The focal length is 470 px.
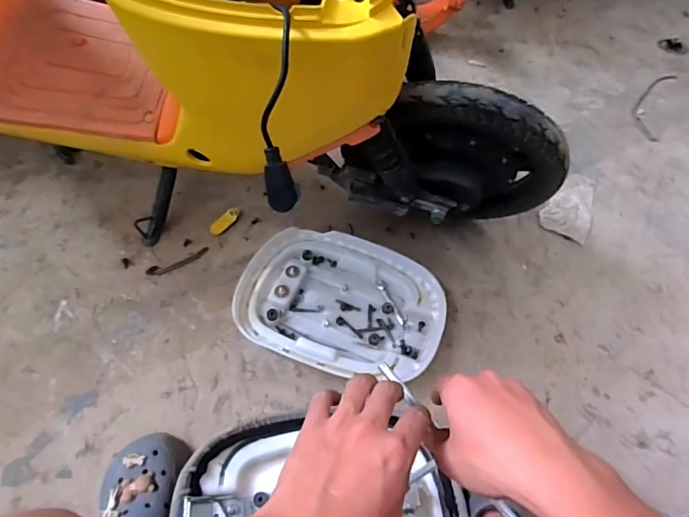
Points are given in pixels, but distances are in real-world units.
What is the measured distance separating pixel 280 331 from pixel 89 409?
12.50 inches

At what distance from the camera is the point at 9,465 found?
26.36 inches

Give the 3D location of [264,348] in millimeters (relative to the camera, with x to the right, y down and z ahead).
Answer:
(-133, 150, 782)

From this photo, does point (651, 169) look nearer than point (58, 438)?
No

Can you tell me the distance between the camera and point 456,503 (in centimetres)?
61.4

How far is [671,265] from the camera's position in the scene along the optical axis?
947mm

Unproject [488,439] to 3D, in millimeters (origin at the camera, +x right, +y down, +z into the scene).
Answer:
(92, 115, 298)

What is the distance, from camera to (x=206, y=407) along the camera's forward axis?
74.3cm

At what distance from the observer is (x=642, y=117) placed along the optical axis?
121.5cm

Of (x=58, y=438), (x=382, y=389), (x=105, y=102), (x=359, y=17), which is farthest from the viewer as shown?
(x=105, y=102)

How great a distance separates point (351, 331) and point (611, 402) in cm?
44.8

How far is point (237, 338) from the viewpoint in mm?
814

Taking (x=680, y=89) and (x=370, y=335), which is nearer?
(x=370, y=335)

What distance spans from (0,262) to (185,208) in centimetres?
34.2

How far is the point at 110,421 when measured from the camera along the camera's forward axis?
724mm

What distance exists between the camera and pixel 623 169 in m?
1.090

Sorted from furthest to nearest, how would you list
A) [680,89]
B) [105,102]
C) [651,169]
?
[680,89] > [651,169] > [105,102]

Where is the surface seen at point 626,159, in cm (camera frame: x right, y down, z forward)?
(67.0, -23.5, 111.2)

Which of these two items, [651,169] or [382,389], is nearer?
[382,389]

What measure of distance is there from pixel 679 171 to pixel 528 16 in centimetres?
69.4

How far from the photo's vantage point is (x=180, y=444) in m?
0.684

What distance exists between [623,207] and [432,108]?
24.13 inches

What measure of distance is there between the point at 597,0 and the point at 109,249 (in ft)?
5.494
